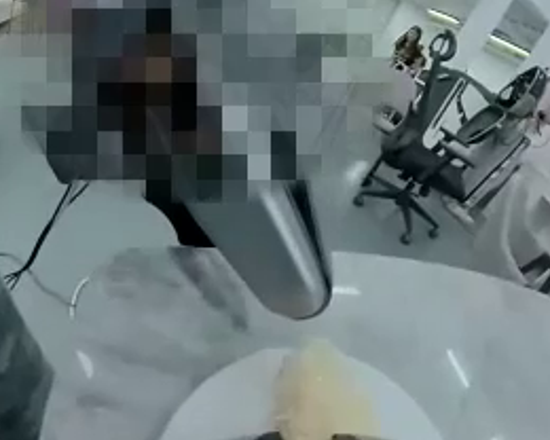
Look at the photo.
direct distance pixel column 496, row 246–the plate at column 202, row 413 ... 35 inches
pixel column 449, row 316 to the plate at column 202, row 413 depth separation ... 5 inches
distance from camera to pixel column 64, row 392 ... 4 inches
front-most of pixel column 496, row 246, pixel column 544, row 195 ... pixel column 496, row 246
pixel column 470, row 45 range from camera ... 117 inches
